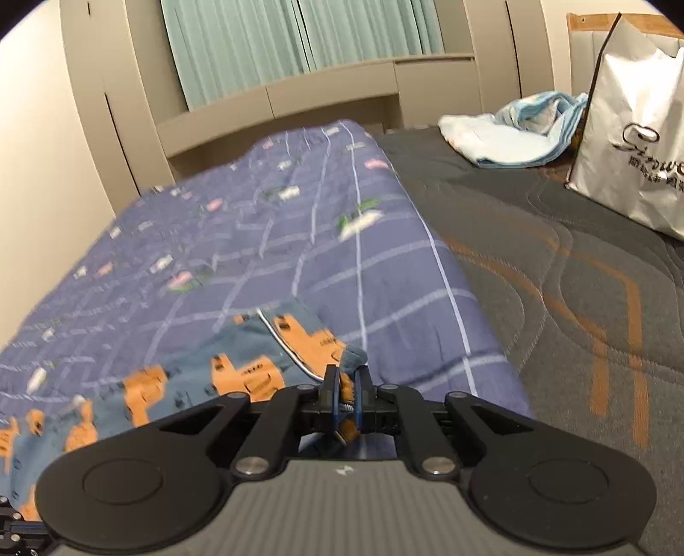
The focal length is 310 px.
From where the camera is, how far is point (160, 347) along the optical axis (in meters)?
0.259

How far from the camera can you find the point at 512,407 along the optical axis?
0.465ft

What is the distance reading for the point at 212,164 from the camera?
1704 mm

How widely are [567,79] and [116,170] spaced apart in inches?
107.34

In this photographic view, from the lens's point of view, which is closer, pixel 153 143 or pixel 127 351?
pixel 127 351

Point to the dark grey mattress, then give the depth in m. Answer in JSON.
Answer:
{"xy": [556, 265], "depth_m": 0.300}

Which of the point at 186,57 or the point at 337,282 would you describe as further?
the point at 186,57

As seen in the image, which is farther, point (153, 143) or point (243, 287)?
point (153, 143)

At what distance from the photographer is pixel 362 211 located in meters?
0.356

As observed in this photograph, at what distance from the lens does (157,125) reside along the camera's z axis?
54.89 inches

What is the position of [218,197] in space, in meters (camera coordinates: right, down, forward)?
(-0.315, -0.246, 0.711)

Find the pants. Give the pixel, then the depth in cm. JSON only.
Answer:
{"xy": [239, 368], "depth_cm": 21.4}

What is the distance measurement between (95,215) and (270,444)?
84.19 inches

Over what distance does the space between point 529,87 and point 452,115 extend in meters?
0.551

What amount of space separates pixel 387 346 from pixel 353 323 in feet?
0.121

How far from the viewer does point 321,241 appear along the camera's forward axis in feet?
1.147

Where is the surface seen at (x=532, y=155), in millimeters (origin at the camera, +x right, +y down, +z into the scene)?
(413, -314, 565)

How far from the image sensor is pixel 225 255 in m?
0.394

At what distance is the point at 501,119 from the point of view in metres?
0.766
